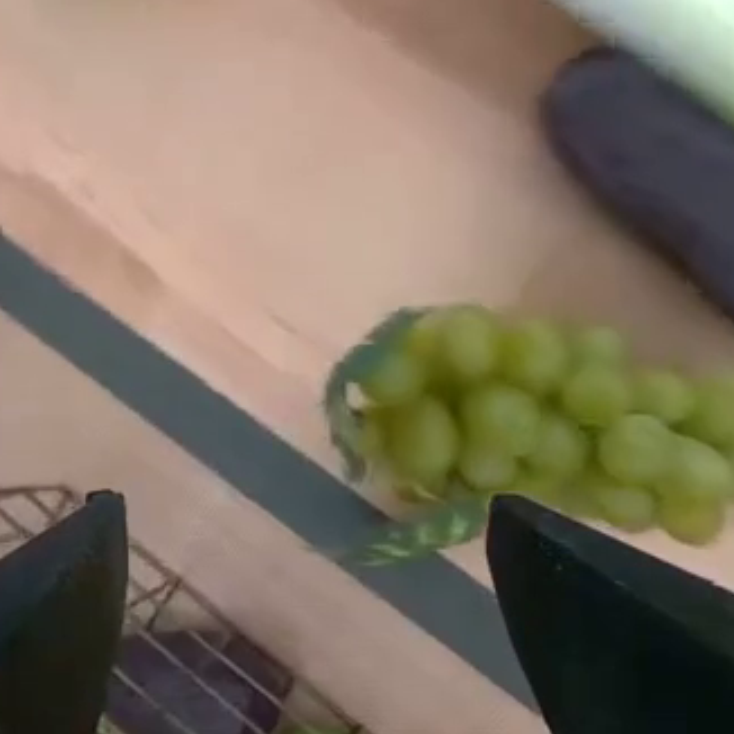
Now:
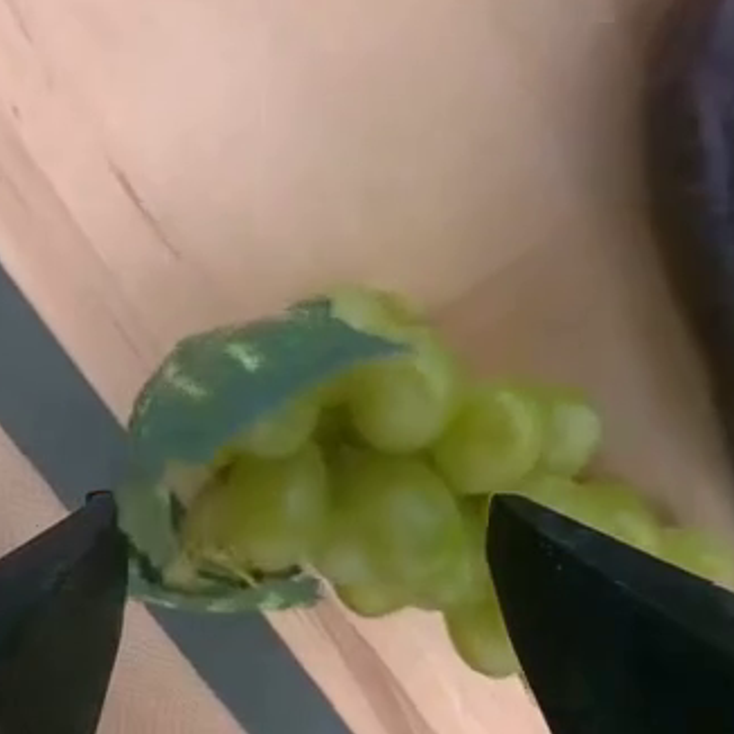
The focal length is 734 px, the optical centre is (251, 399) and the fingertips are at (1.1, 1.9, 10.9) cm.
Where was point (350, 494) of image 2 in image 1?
[463, 415]
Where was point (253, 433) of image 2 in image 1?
[372, 392]
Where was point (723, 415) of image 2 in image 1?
[724, 306]
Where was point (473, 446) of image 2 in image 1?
[525, 362]
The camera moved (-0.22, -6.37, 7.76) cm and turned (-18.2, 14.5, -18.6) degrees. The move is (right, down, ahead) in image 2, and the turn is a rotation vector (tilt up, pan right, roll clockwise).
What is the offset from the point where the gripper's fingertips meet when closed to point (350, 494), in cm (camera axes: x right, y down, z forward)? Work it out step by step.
In image 1: (463, 415)
Lens distortion: small
Without the rotation = (463, 415) rotated by (18.2, -14.5, 18.6) degrees = (299, 220)
Parallax in y = 220 - 494 = -274 px
Pixels from centre = 220 - 399 = -179 px
Depth = (focal length * move down - pixels from centre * move ahead) / parallax = (734 * (-6.37) - (-179) * 7.76) / (-274) = (-4675.58 - (-1389.04)) / (-274) = -3286.54 / (-274) = 12.0 cm
Right of the camera = (x - centre x) * depth / focal length = (350 - 251) * 12.0 / 734 = 1.6 cm
Down from the camera = (y - centre y) * depth / focal length = (494 - 399) * 12.0 / 734 = 1.6 cm
Offset = (right, down, depth) - fingertips = (1.6, 1.6, 12.0) - (1.1, 1.9, 10.9) = (0.5, -0.3, 1.1) cm
Would closing now pinch that exact spot? maybe
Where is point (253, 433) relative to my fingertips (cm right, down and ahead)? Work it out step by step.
In image 1: (372, 392)
Lens distortion: small
Without the rotation = (372, 392) rotated by (18.2, -14.5, 18.6) degrees = (223, 165)
Parallax in y = 165 - 433 = -268 px
Pixels from centre = 165 - 399 = -234 px
Depth = (focal length * move down - pixels from centre * move ahead) / parallax = (734 * (-6.37) - (-234) * 7.76) / (-268) = (-4675.58 - (-1815.84)) / (-268) = -2859.74 / (-268) = 10.7 cm
Right of the camera = (x - centre x) * depth / focal length = (253 - 251) * 10.7 / 734 = 0.0 cm
Down from the camera = (y - centre y) * depth / focal length = (433 - 399) * 10.7 / 734 = 0.5 cm
Offset = (right, down, depth) - fingertips = (0.0, 0.5, 10.7) - (1.1, 1.9, 10.9) = (-1.1, -1.4, -0.2) cm
Would closing now pinch that exact spot? maybe
